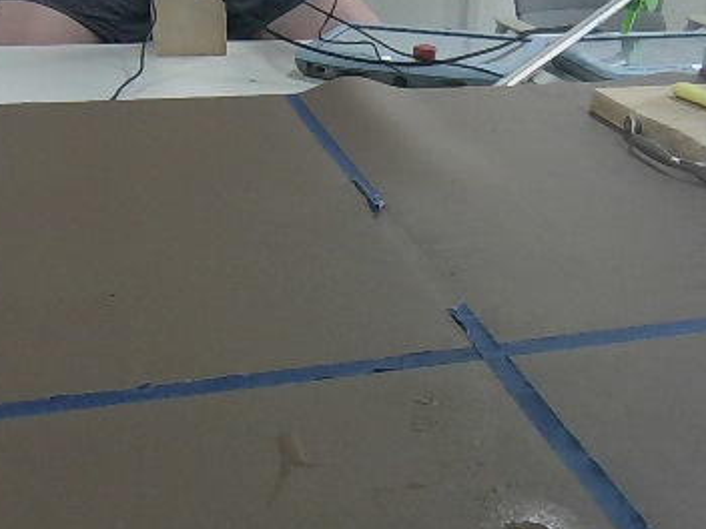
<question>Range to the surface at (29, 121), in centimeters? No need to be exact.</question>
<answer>Approx. 64 cm</answer>
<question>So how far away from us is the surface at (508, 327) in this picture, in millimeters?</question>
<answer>Approx. 390 mm</answer>
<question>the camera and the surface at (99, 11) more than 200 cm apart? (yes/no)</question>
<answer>No</answer>
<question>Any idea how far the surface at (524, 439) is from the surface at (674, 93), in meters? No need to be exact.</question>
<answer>Approx. 0.44 m</answer>
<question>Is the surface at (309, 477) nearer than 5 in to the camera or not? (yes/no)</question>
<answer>No</answer>
